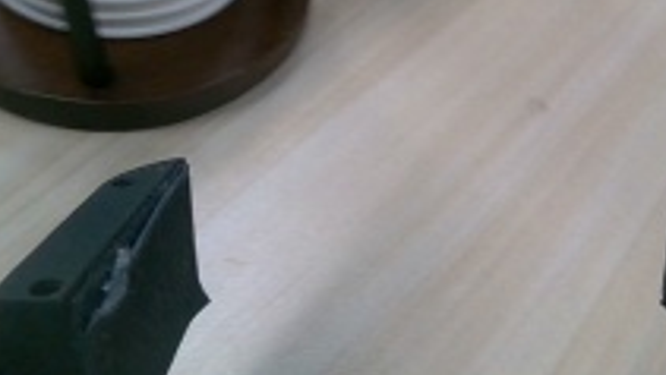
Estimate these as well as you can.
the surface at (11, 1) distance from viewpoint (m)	0.17
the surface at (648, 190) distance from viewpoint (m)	0.19
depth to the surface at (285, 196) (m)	0.17
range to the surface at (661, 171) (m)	0.19
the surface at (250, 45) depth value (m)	0.18
